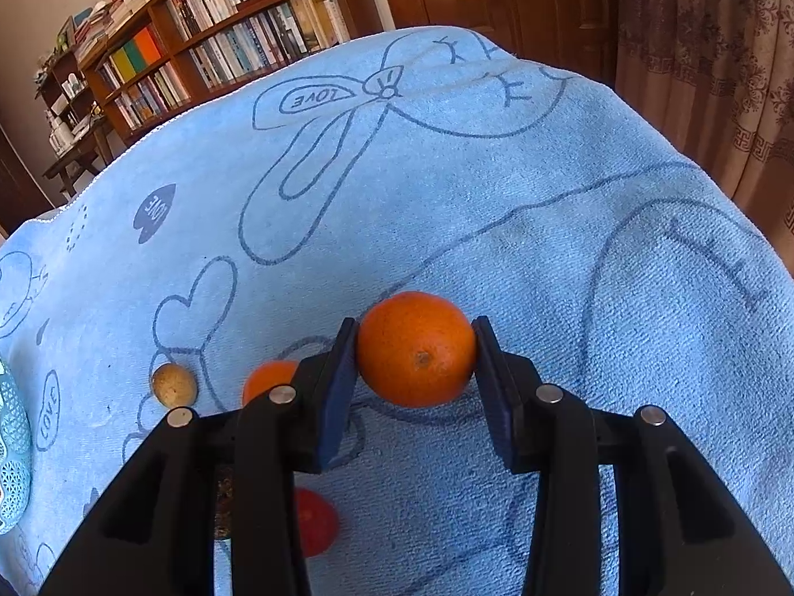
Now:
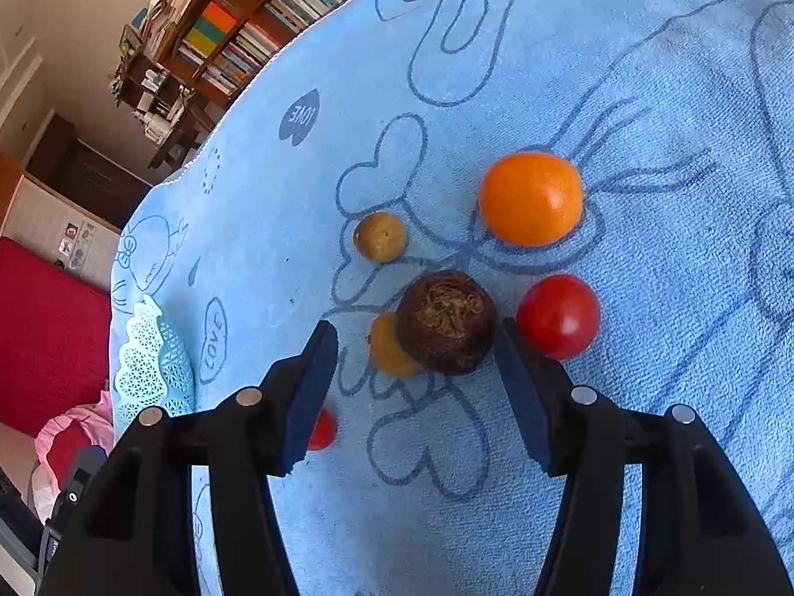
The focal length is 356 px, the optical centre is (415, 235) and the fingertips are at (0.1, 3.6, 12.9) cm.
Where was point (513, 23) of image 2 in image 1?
[352, 180]
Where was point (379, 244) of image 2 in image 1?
[167, 398]
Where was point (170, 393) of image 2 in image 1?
[9, 453]
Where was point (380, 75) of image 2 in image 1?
[221, 198]
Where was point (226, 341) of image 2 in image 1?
[58, 419]
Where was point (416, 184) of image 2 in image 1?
[214, 341]
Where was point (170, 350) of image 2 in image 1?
[9, 411]
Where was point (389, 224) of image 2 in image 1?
[178, 381]
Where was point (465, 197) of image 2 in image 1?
[249, 372]
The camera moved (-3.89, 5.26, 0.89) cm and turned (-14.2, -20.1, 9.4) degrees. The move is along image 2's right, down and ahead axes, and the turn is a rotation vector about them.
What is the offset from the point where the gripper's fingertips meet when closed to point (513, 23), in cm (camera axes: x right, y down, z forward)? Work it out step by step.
Match in image 1: (352, 180)
Lens distortion: too large to triangulate
Estimated depth ~ 19.8 cm
Right of the camera ~ 6.5 cm
Down from the camera ~ -14.0 cm
Offset = (right, down, depth) - fingertips = (6.5, -14.0, 19.8) - (0.1, 3.6, 12.9) = (6.4, -17.6, 6.9) cm
Is that point where the fingertips would close? no
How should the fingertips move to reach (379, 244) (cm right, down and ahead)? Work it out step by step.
Match in image 1: (167, 398)
Lens distortion: too large to triangulate
Estimated depth ~ 17.2 cm
Right of the camera = (x - centre x) * depth / focal length = (379 - 415) * 17.2 / 356 = -1.7 cm
Down from the camera = (y - centre y) * depth / focal length = (244 - 235) * 17.2 / 356 = 0.4 cm
Offset = (right, down, depth) - fingertips = (-1.7, 0.4, 17.2) - (0.1, 3.6, 12.9) = (-1.8, -3.2, 4.3) cm
Is that point where the fingertips would close? no
